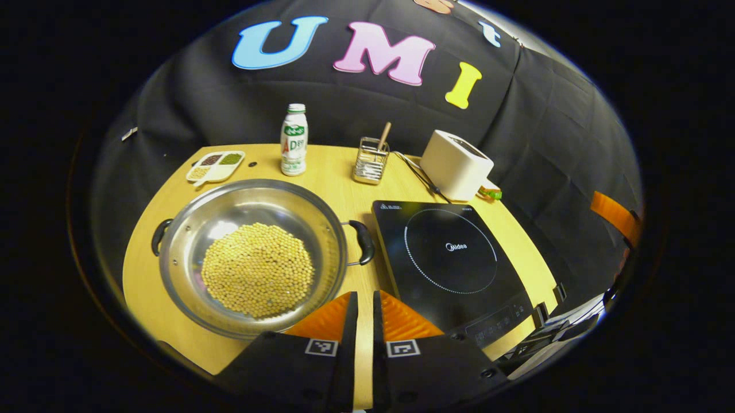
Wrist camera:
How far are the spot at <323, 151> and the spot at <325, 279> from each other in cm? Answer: 50.0cm.
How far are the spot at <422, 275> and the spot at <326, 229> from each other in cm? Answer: 15.6cm.
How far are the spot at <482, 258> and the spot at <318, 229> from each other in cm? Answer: 29.1cm.
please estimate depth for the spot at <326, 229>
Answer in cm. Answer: 25.9cm.
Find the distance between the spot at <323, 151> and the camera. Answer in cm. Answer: 58.3cm.
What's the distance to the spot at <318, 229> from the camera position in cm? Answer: 27.1cm.
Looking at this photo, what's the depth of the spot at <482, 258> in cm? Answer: 27.6cm.
